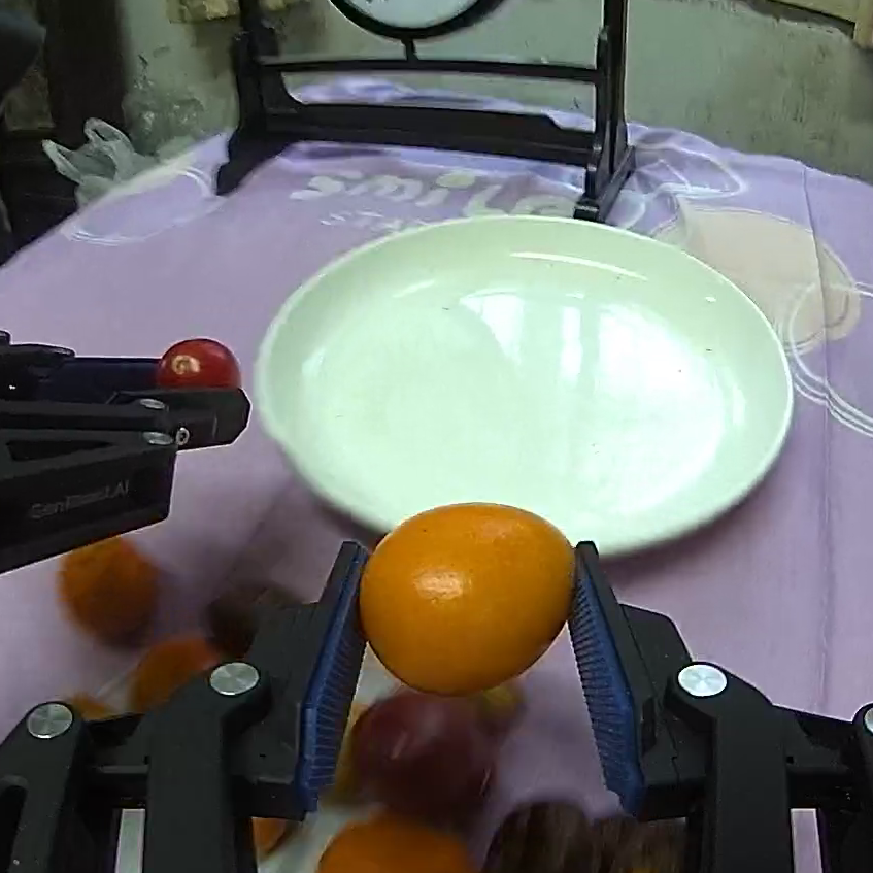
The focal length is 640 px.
Does the small orange fruit seen at (464, 597) surpass 20 millimetres in width?
yes

What's the as-the-crow-flies distance from the red cherry tomato seen at (200, 364) to the small orange fruit seen at (464, 597)? Answer in millimetres. No need to be exact. Use a full sentence.
The red cherry tomato seen at (200, 364) and the small orange fruit seen at (464, 597) are 130 millimetres apart.

At what distance from the camera does the small orange fruit seen at (464, 597) appear? Answer in millimetres. No need to be exact. Use a full sentence.
From the lens, the small orange fruit seen at (464, 597) is about 99 millimetres away.

What's the camera depth reading for the red cherry tomato seen at (200, 364)? Answer in millimetres. No need to be exact. Use a full sentence.
The distance between the lens and the red cherry tomato seen at (200, 364) is 188 millimetres.

